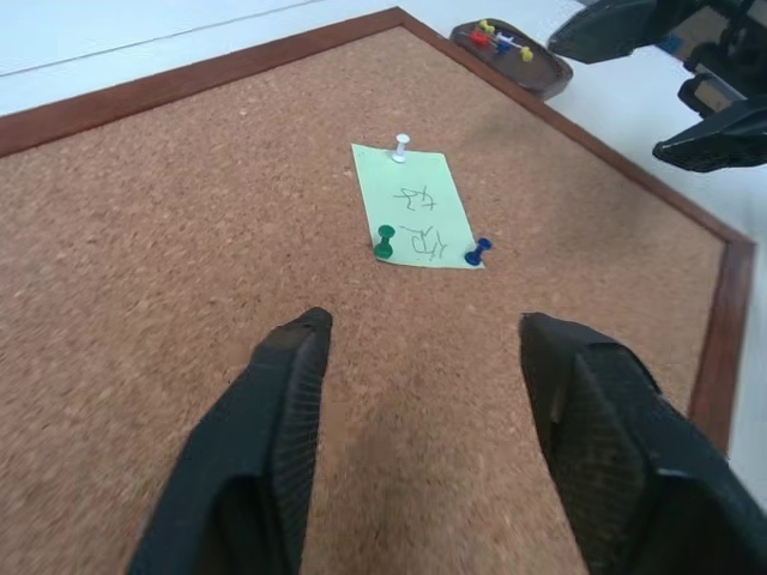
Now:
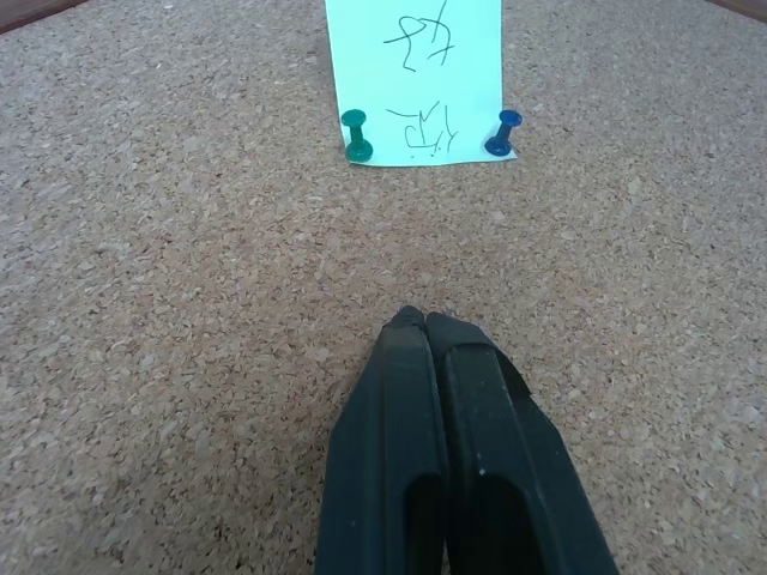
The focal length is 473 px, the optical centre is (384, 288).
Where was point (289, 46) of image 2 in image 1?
[331, 159]
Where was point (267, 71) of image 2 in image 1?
[318, 177]
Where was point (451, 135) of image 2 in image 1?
[442, 247]
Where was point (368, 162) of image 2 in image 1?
[389, 259]
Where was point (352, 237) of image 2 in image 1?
[379, 312]
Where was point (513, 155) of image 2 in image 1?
[482, 265]
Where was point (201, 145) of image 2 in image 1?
[275, 230]
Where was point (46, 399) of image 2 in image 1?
[186, 401]
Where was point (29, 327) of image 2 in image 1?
[169, 351]
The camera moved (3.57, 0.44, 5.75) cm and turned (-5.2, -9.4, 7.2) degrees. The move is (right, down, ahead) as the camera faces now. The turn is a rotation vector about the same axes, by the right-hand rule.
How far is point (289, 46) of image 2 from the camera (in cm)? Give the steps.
Same point in image 1: (331, 159)
Lens distortion: small
With the camera's turn undone = (331, 159) rotated by (5.2, 9.4, -7.2) degrees = (389, 116)
Shift in x = 389 - 289 = 100 px
Pixels from centre = 389 - 384 = 5 px
Depth = (focal length × move right - pixels from centre × move ahead) / shift = (473 × 3.57 - 5 × 5.75) / 100 = (1688.61 - 28.75) / 100 = 1659.86 / 100 = 16.6 cm
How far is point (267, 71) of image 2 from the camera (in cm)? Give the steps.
Same point in image 1: (318, 177)
Lens distortion: small
With the camera's turn undone = (318, 177) rotated by (5.2, 9.4, -7.2) degrees = (379, 137)
Shift in x = 379 - 267 = 112 px
Pixels from centre = 379 - 384 = -5 px
Depth = (focal length × move right - pixels from centre × move ahead) / shift = (473 × 3.57 - (-5) × 5.75) / 112 = (1688.61 - (-28.75)) / 112 = 1717.36 / 112 = 15.3 cm
